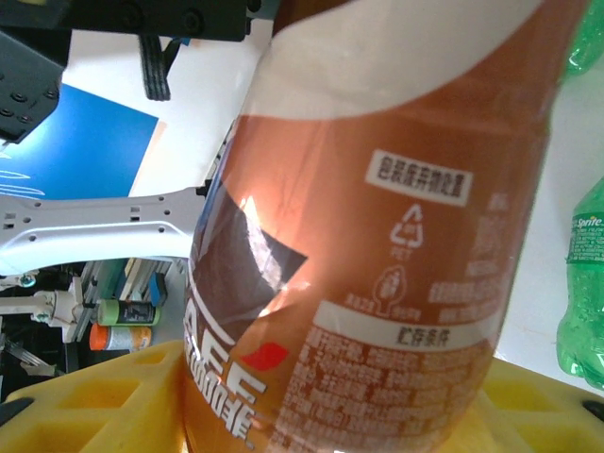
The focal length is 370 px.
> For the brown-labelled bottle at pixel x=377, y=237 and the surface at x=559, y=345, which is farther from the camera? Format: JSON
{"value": "surface at x=559, y=345"}
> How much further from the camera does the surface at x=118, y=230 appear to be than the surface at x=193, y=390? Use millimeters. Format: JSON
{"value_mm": 276}
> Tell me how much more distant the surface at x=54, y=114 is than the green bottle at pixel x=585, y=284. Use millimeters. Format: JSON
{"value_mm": 298}
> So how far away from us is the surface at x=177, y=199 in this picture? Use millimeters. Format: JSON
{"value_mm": 366}
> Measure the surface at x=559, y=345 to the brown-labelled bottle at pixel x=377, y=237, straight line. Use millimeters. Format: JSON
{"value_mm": 250}
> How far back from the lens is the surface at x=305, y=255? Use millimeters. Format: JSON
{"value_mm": 45}
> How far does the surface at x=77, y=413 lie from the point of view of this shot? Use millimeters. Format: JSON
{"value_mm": 60}
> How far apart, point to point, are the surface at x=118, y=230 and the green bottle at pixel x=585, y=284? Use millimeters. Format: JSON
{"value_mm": 359}
